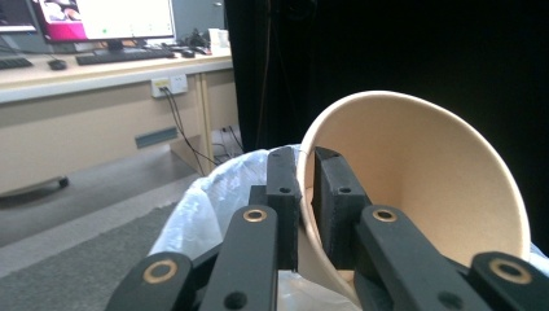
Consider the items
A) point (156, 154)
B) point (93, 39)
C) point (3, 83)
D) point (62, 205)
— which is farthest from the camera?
point (156, 154)

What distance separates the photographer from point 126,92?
123.9 centimetres

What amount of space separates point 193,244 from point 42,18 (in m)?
1.578

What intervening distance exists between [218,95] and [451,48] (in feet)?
3.640

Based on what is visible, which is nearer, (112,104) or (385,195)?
(385,195)

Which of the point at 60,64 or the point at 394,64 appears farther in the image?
the point at 60,64

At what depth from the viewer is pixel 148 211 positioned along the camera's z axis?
1486mm

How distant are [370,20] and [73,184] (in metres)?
1.833

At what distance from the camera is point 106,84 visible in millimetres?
1167

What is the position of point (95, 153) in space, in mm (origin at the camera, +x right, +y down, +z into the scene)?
(-811, -9, 1259)

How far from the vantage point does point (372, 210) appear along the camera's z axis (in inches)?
2.82

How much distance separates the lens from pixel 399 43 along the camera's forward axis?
945 mm

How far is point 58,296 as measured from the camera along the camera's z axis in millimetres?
1053

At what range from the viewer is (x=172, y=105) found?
1.398 metres

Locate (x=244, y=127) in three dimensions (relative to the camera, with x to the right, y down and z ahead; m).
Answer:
(-0.156, -0.141, 1.427)

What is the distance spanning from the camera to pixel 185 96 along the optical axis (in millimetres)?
1430

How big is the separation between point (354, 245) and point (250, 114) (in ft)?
4.413
